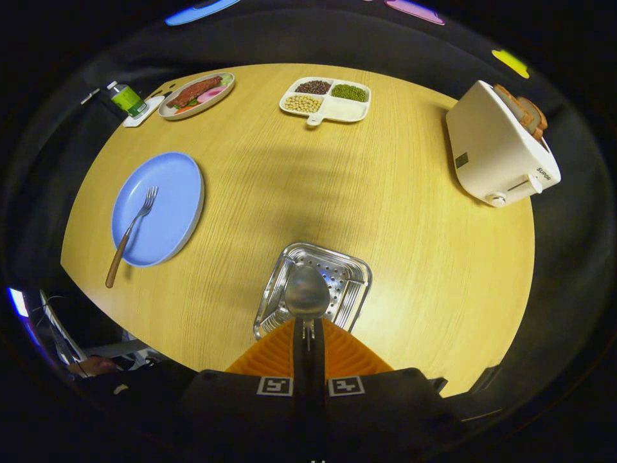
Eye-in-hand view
From the round wooden table near (396, 213) to pixel (144, 251) it is 387mm.
The actual distance between pixel (252, 302) and pixel (424, 105) is close to 534mm.
Between pixel (336, 314) and pixel (424, 105), the greater distance from the camera belongs to pixel (424, 105).
Relative to the camera, pixel (144, 251) sits at a depth of 262mm.
Relative to the camera, the round wooden table near (396, 213) sits at a depth of 267mm.
